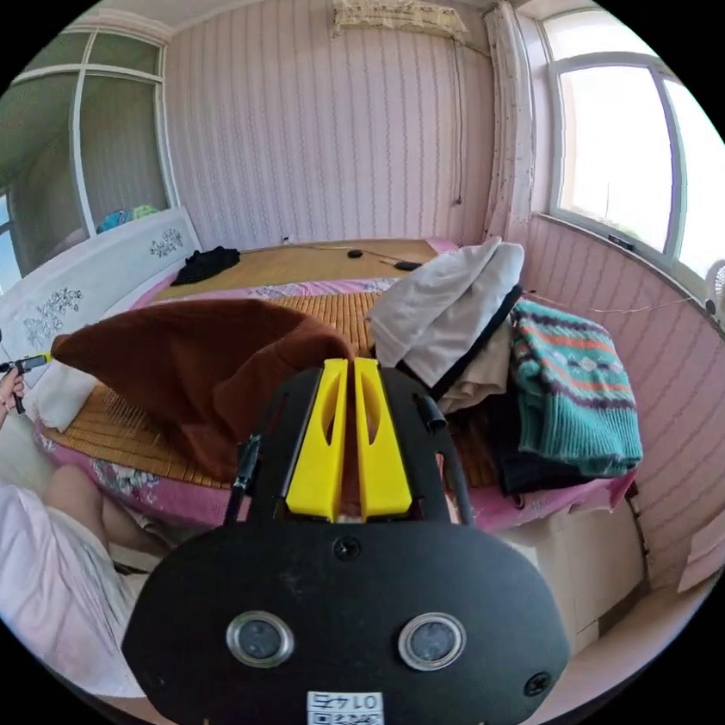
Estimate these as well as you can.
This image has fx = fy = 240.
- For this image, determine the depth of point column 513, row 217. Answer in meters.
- 1.375 m.
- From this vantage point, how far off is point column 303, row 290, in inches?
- 42.1 in.
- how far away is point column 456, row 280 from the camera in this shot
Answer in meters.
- 0.440 m.
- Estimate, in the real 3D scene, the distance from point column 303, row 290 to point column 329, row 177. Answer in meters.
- 1.192 m.
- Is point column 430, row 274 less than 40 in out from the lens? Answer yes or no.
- Yes.
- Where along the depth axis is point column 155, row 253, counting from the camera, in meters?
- 1.260 m.
